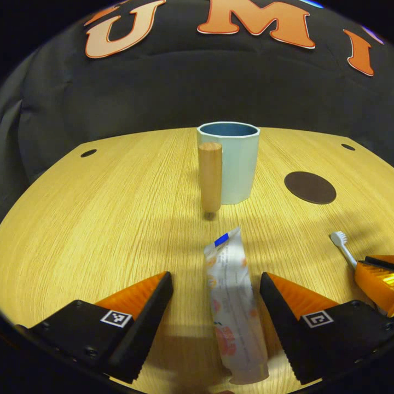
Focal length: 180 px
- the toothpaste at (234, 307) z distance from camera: 118 mm.
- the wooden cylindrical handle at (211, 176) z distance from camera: 182 mm.
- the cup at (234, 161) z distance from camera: 202 mm.
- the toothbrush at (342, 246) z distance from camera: 155 mm.
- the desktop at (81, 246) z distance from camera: 198 mm.
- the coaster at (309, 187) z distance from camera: 264 mm.
